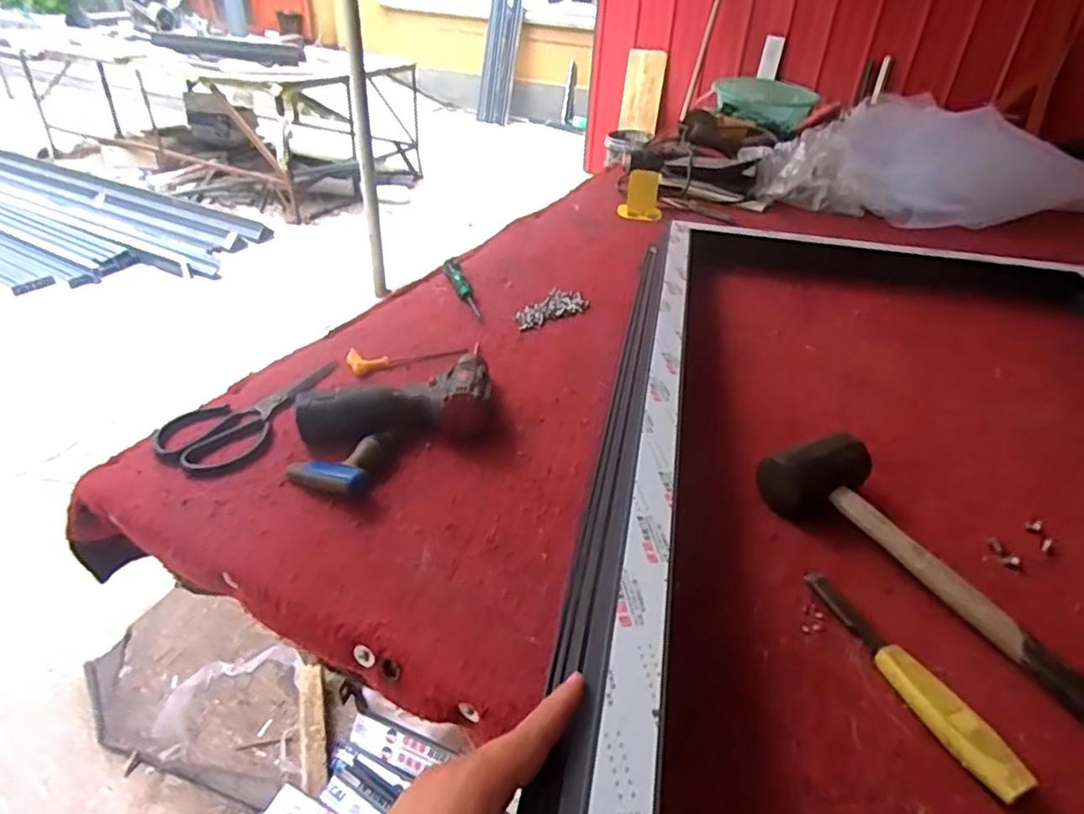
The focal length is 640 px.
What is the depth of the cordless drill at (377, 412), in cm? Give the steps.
Edges: (285, 472), (492, 415)
Physical span across the view ≈ 22.8 cm
Span in pixels = √((492 − 285)² + (472 − 415)²) = 215 px
Distance from the camera = focal length × physical span / span in pixels = 640 × 22.8 / 215 = 67.9 cm
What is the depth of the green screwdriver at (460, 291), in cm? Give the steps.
Edges: (447, 260), (480, 320)
Physical span across the view ≈ 10.5 cm
Span in pixels = √((480 − 447)² + (320 − 260)²) = 68 px
Distance from the camera = focal length × physical span / span in pixels = 640 × 10.5 / 68 = 98.8 cm
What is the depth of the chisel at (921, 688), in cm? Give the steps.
Edges: (806, 575), (1025, 793)
Physical span across the view ≈ 22.9 cm
Span in pixels = √((1025 − 806)² + (793 − 575)²) = 309 px
Distance from the camera = focal length × physical span / span in pixels = 640 × 22.9 / 309 = 47.4 cm
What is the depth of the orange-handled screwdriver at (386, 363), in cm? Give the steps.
Edges: (347, 353), (464, 353)
Physical span across the view ≈ 15.1 cm
Span in pixels = 464 − 347 = 117 px
Distance from the camera = focal length × physical span / span in pixels = 640 × 15.1 / 117 = 82.6 cm
